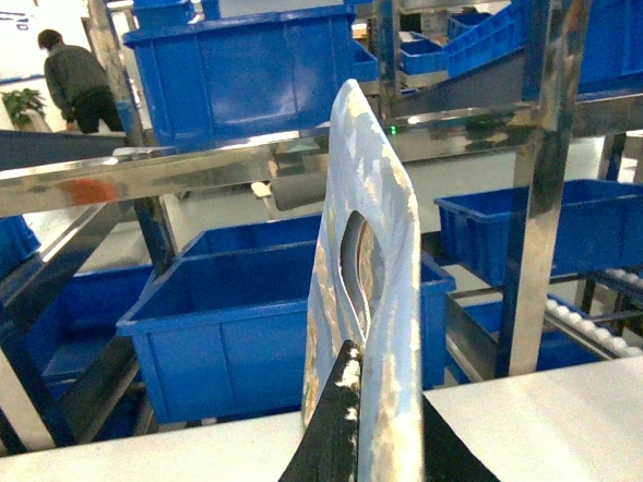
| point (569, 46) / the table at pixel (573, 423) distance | 40.8 cm |
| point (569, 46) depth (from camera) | 40.7 cm |
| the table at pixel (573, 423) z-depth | 49.9 cm |
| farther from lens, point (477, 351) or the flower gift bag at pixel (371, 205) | Point (477, 351) |
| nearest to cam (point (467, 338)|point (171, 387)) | Point (171, 387) |
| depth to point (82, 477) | 50.8 cm |
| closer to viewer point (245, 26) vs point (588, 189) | Point (245, 26) |
